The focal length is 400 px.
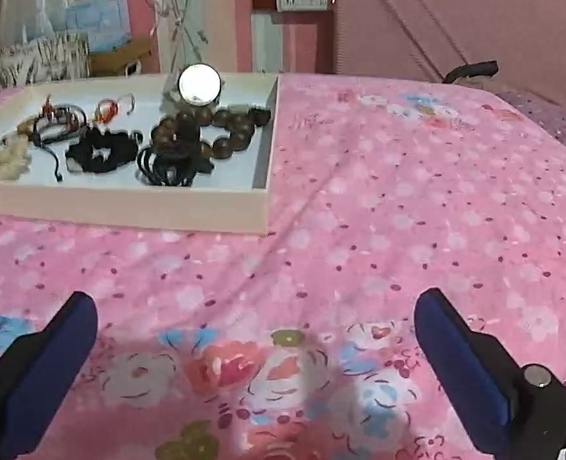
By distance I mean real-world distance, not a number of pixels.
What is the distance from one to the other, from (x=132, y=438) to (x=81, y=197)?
16.5 centimetres

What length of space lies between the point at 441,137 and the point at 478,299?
20.2cm

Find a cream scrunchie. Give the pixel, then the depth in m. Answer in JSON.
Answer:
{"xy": [0, 160], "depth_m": 0.287}

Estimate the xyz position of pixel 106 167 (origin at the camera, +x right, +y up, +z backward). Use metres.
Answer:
(-0.148, 0.050, -0.310)

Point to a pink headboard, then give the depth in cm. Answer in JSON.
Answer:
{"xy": [512, 24], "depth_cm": 90.6}

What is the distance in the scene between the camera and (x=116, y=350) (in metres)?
0.181

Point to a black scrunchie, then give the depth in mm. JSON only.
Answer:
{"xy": [100, 150], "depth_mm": 344}

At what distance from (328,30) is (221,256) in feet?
3.326

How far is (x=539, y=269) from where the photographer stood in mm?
218

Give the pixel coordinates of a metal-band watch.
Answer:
(199, 85)

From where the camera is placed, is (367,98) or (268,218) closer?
(268,218)

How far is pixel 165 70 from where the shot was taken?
1117 millimetres

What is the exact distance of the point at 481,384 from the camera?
3.02 inches

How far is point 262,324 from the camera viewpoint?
19.9cm

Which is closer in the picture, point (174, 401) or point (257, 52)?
point (174, 401)

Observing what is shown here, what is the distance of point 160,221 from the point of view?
0.251m

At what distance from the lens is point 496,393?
0.070 meters

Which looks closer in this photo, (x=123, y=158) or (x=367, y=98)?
(x=123, y=158)

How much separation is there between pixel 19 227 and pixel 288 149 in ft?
0.762

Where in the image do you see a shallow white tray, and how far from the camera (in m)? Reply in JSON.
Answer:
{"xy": [97, 205], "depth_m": 0.246}

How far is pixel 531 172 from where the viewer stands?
0.314 metres

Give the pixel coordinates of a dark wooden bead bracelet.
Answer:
[227,127]

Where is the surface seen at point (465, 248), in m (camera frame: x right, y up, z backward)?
(0.118, -0.015, -0.239)
